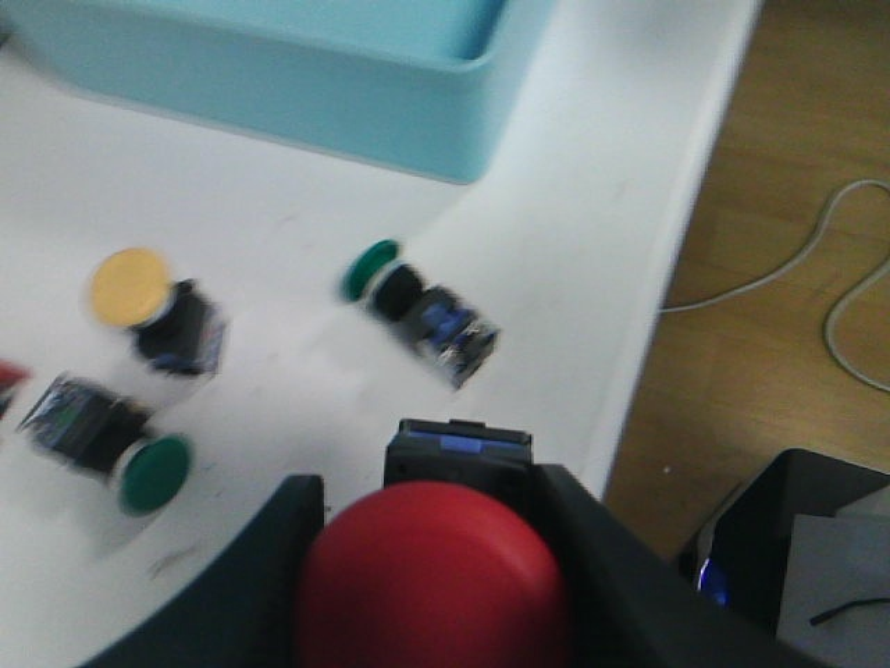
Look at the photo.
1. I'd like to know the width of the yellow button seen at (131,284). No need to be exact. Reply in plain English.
It's about 3 cm across.
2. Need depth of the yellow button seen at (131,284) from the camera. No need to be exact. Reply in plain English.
30 cm from the camera.
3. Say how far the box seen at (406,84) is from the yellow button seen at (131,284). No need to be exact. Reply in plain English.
About 15 cm.
